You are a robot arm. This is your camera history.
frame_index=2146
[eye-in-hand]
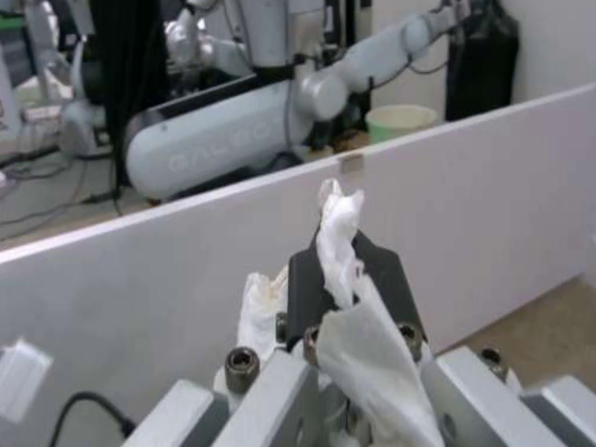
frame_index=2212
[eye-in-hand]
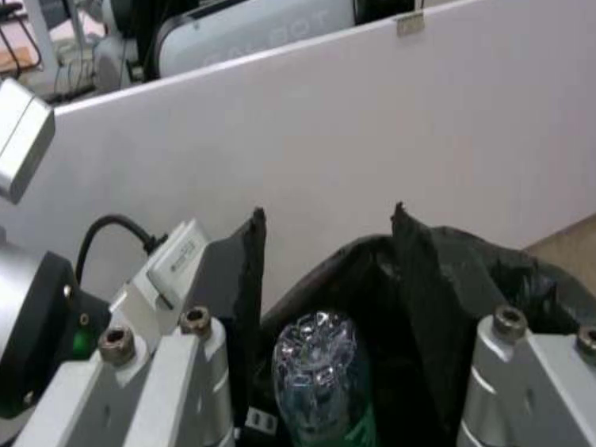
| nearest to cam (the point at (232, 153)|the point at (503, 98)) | the point at (232, 153) |
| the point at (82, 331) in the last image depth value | 205 mm |
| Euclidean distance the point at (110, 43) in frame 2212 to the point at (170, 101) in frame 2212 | 2044 mm |
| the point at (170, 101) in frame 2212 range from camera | 483 mm |
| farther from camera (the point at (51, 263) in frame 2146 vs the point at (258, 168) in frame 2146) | the point at (258, 168) in frame 2146 |
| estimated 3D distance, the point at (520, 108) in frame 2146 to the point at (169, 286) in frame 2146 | 729 mm |
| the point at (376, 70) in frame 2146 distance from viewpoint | 1014 mm |
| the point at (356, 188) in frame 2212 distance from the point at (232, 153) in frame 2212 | 204 mm |
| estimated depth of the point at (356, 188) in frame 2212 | 617 mm |
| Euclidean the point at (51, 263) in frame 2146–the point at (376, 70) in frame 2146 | 809 mm |
